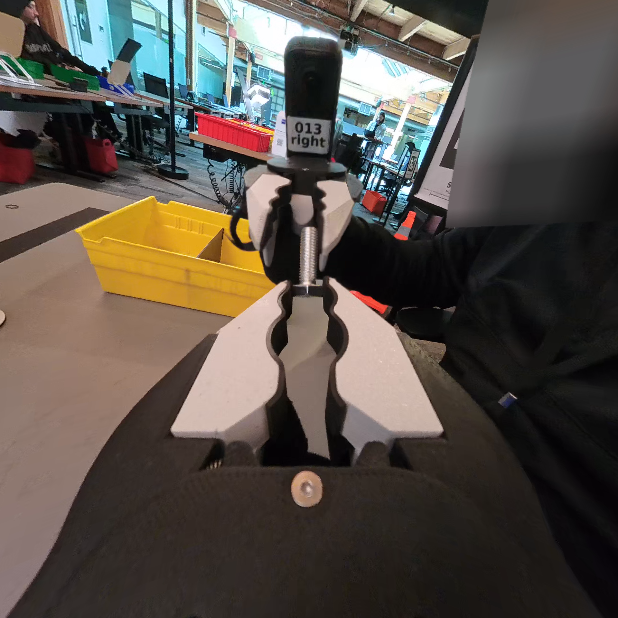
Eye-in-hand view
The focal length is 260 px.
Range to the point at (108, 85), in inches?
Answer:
106.3 inches
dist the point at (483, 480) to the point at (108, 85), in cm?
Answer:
413.2 centimetres
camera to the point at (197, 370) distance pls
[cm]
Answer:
7.9 centimetres
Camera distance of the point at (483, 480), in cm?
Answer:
5.4 centimetres
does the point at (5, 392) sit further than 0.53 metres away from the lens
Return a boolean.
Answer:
False
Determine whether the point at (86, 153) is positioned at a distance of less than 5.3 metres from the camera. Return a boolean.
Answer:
True
